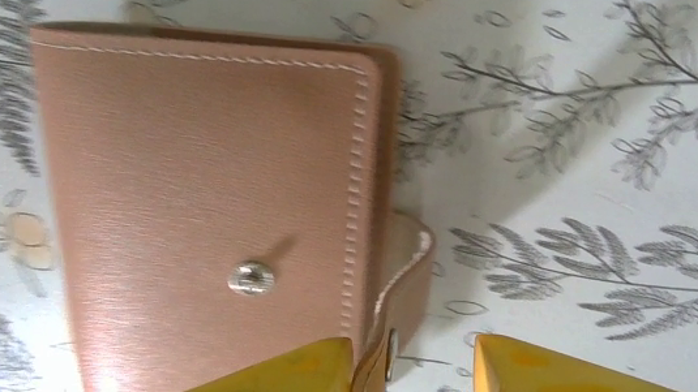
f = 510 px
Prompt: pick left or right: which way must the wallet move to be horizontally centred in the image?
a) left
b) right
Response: b) right

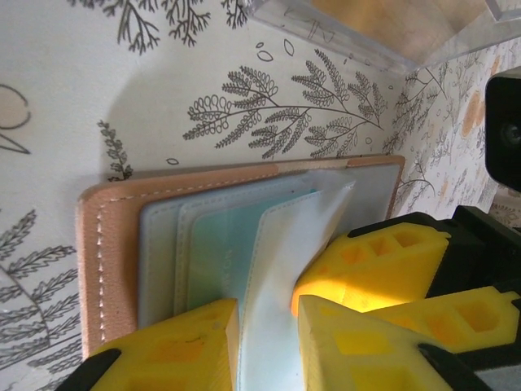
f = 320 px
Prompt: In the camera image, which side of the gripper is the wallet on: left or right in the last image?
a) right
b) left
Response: b) left

